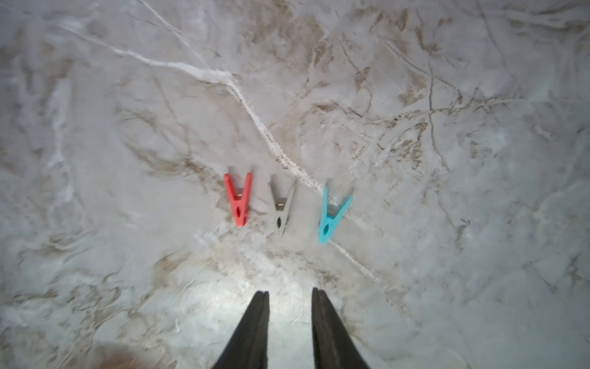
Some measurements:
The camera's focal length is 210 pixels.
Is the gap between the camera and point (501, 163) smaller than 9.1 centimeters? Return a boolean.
False
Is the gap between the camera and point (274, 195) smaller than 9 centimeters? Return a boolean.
False
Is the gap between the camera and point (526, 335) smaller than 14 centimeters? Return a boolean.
False
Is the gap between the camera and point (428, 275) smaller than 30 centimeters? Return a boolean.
True
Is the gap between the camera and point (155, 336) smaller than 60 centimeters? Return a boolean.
True
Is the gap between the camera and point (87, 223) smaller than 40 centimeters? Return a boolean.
True
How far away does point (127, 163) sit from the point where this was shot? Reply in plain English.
Depth: 25.1 centimeters.
